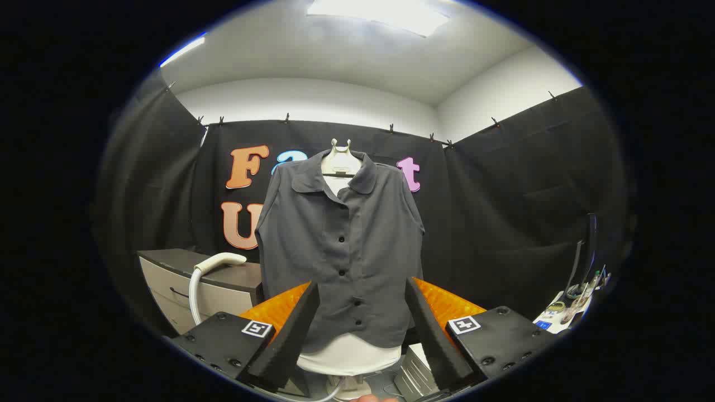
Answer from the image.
### Need the farther of point (400, 248) and point (266, 84) from the camera.
Checking point (400, 248) against point (266, 84), the farther from the camera turns out to be point (266, 84).

### What's the depth to the shirt at (340, 251), in cm?
The z-distance from the camera to the shirt at (340, 251) is 43.9 centimeters.

### What's the distance to point (365, 244) from the camera position, in cm?
Along the camera's viewing axis, point (365, 244) is 46.3 centimeters out.

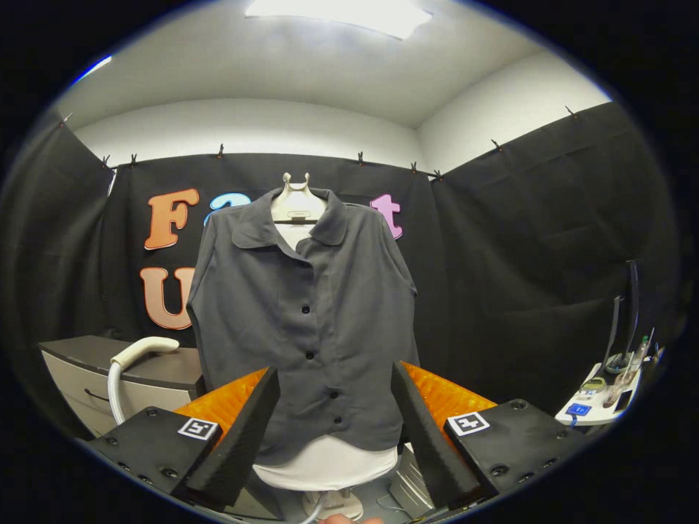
### Need the farther of the dark grey button-up shirt at (306, 314) and point (486, 139) from the camera.
Checking the dark grey button-up shirt at (306, 314) against point (486, 139), the farther from the camera turns out to be point (486, 139).

### What's the depth to point (443, 127), in cm?
The z-distance from the camera to point (443, 127) is 181.0 centimeters.

### What's the distance to point (446, 121) from the camera position, in cm?
Along the camera's viewing axis, point (446, 121) is 176.1 centimeters out.

